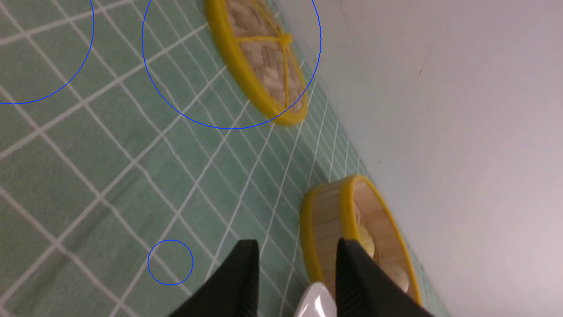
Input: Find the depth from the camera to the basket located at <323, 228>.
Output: 447 millimetres
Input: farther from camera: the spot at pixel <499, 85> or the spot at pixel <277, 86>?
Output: The spot at pixel <499, 85>
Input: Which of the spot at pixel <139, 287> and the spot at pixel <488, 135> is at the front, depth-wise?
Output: The spot at pixel <139, 287>
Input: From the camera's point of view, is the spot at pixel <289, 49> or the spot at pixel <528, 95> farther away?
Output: The spot at pixel <528, 95>
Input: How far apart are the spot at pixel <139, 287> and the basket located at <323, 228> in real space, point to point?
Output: 255 millimetres
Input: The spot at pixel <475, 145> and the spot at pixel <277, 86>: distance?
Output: 487 millimetres
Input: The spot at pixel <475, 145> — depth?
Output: 801 millimetres
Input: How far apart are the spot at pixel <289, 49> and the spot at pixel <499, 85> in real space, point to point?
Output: 407 millimetres
